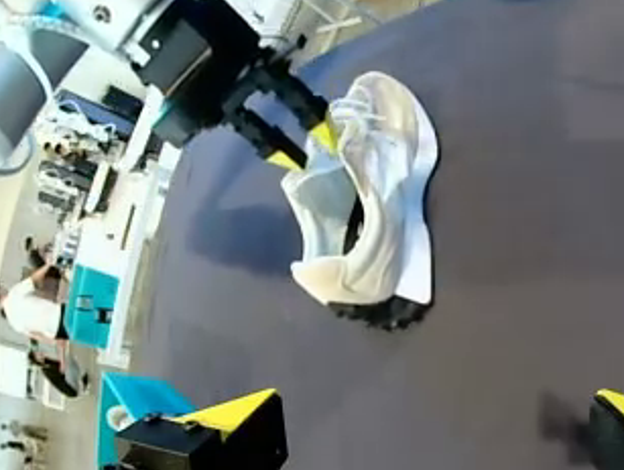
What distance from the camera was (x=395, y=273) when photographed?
1.215ft

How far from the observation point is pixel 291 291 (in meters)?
0.557

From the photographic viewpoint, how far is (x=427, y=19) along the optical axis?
52.9 centimetres

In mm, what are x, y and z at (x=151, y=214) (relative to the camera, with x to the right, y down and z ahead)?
(-663, -79, 1670)

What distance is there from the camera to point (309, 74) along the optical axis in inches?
28.73

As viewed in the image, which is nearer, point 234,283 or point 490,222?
point 490,222

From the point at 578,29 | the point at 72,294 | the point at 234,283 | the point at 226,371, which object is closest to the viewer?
the point at 578,29

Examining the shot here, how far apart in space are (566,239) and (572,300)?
51 mm

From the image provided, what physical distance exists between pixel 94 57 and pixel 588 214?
4.920 meters

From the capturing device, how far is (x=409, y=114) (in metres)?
0.430

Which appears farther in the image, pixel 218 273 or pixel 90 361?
pixel 90 361

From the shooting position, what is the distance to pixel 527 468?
0.854 ft

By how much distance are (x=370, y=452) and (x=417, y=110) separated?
0.357m

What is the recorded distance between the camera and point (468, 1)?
47.9 cm

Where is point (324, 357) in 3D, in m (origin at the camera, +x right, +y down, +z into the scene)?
(0.010, 0.136, 0.474)

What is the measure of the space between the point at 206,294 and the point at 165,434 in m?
0.718

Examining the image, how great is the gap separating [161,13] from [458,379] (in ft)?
1.218

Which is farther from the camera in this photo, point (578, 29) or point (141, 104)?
point (141, 104)

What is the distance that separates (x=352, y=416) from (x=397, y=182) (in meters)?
0.239

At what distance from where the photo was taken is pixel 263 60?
0.310m

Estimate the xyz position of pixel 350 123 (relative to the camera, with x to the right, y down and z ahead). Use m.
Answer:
(0.034, -0.107, 0.405)

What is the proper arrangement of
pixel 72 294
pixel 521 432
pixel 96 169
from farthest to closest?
pixel 96 169 > pixel 72 294 > pixel 521 432

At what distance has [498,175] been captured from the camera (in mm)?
364
